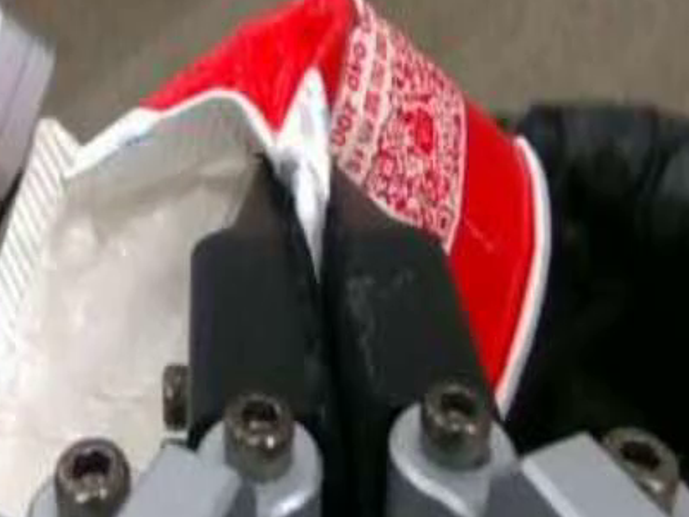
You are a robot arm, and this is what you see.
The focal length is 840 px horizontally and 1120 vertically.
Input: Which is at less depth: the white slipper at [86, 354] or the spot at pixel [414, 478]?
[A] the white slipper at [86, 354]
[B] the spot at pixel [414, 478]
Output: [B] the spot at pixel [414, 478]
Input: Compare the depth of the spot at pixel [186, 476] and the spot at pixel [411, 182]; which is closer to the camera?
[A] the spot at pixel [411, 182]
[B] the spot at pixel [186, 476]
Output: [B] the spot at pixel [186, 476]
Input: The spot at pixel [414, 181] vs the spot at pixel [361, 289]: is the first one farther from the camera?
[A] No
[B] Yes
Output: [B] Yes
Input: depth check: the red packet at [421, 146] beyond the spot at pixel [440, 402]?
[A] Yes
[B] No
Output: [A] Yes
